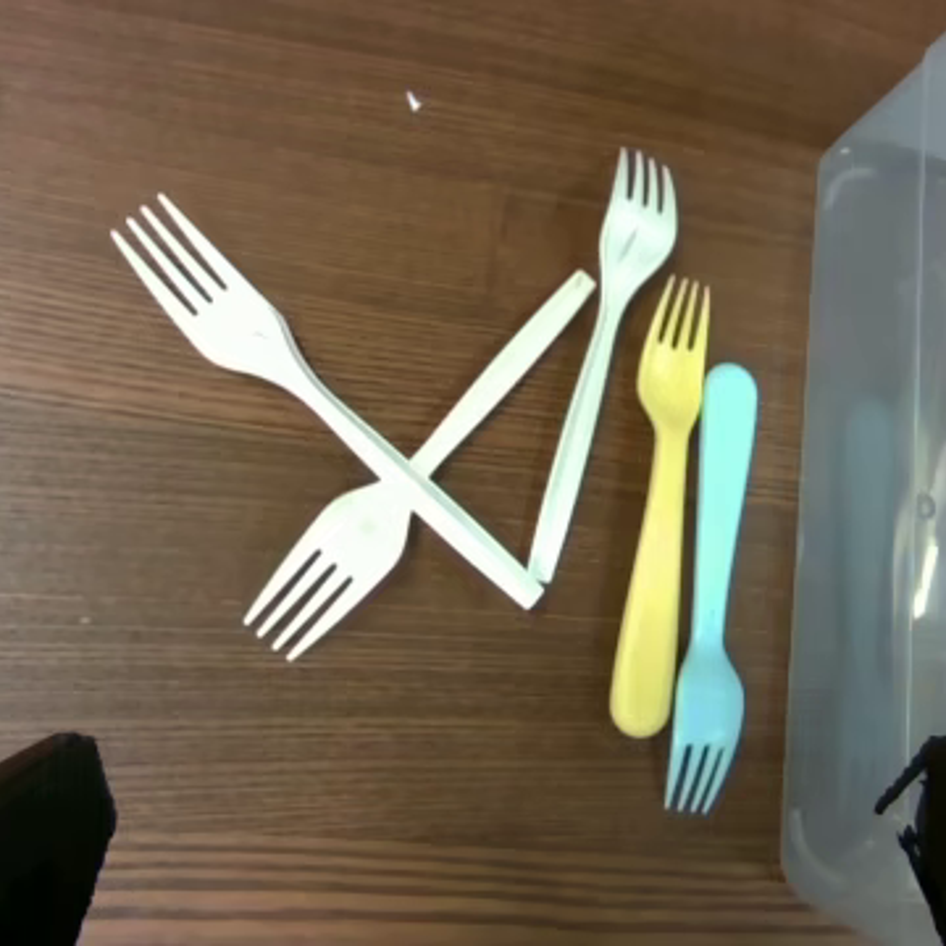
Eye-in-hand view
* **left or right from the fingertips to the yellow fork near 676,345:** Right
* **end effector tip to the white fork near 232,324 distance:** 8 inches
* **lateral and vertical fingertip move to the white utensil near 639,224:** Right by 2 inches, up by 1 inch
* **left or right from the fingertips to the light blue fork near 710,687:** Right
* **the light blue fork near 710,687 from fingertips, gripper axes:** Right by 3 inches, down by 5 inches, forward by 6 inches
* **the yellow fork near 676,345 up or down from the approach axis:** Down
